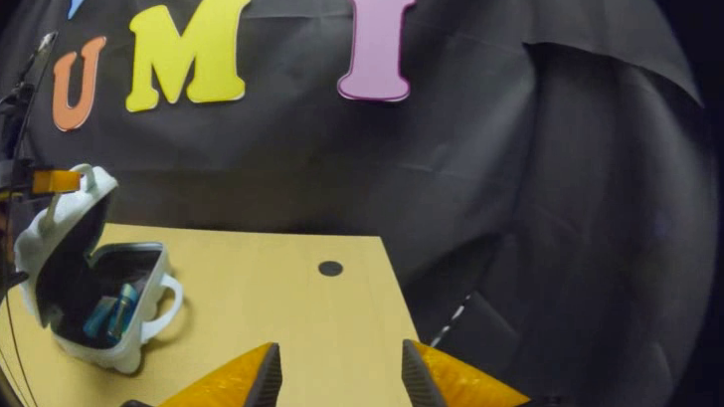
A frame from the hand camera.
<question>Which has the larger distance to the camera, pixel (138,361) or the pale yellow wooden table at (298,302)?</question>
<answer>pale yellow wooden table at (298,302)</answer>
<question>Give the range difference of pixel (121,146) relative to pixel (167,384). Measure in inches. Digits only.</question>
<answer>13.0</answer>
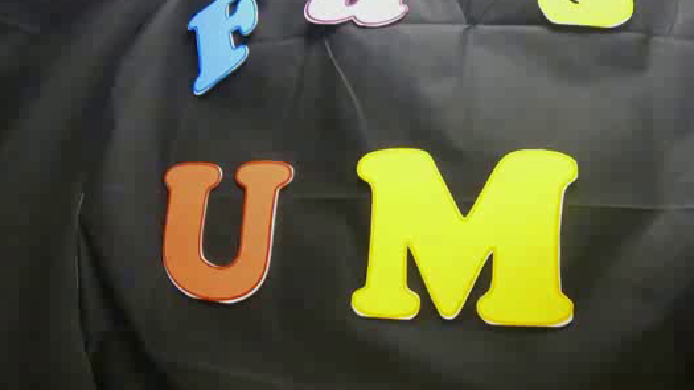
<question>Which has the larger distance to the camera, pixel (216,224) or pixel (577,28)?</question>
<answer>pixel (216,224)</answer>
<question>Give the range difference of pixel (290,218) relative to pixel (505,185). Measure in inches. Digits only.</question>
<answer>4.5</answer>
